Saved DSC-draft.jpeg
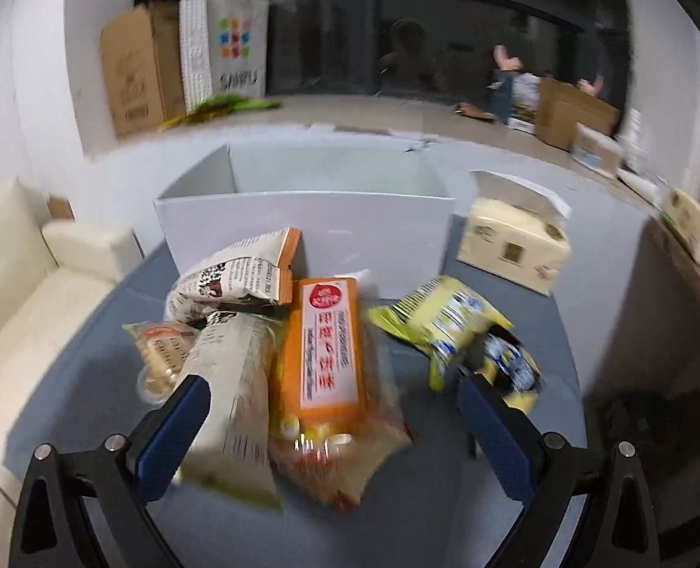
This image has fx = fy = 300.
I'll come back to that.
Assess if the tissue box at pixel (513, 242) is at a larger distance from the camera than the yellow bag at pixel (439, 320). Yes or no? Yes
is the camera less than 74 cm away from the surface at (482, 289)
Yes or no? Yes
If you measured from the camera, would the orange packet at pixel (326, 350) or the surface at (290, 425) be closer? surface at (290, 425)
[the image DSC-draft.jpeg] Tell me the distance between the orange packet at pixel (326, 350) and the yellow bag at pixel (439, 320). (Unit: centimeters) 9.2
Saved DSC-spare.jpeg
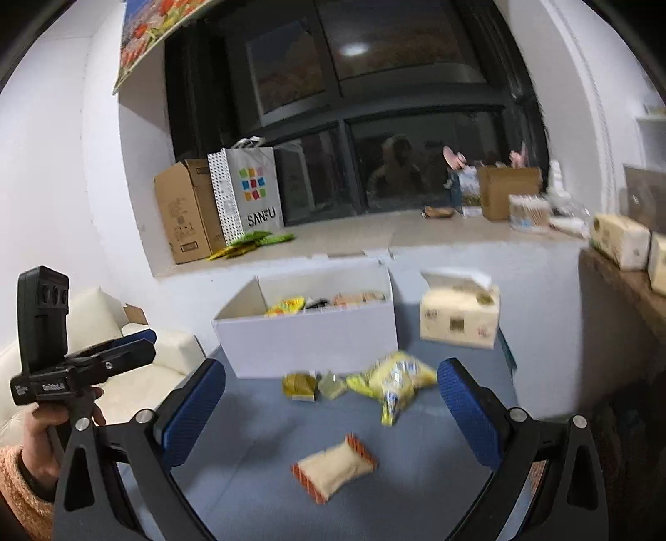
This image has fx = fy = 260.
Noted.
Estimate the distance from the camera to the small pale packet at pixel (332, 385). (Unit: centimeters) 35.0
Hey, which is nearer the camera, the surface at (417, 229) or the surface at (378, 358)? surface at (378, 358)
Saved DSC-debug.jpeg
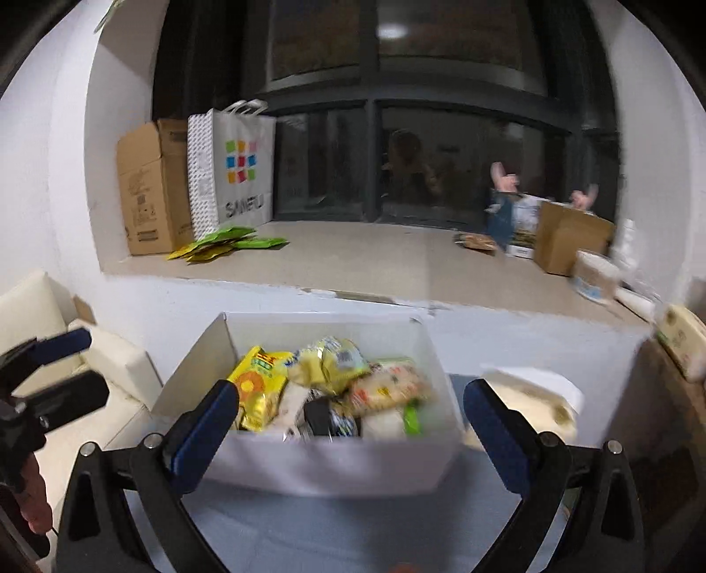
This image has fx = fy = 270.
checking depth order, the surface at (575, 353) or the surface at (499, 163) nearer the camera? surface at (575, 353)
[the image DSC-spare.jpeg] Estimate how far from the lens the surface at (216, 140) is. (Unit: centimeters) 114.0
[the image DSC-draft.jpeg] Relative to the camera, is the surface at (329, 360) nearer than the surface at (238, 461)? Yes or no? No
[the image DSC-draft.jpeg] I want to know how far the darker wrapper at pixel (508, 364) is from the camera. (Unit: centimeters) 19.0
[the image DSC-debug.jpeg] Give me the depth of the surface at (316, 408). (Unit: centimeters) 24.2
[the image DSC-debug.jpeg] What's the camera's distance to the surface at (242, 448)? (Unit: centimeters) 18.9
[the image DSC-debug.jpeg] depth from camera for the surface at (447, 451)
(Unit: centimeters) 19.0
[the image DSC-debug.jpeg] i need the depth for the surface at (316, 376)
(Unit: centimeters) 30.1
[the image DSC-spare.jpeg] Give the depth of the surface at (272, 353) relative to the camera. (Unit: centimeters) 39.1
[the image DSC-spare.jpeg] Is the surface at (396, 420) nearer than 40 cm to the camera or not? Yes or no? Yes
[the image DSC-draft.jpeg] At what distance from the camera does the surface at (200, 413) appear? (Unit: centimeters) 9.0
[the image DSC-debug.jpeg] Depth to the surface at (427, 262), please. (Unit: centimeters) 52.3
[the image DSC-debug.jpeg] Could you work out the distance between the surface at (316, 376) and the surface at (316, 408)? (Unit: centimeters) 6.2
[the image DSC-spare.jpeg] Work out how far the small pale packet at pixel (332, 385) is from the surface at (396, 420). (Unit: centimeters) 10.7
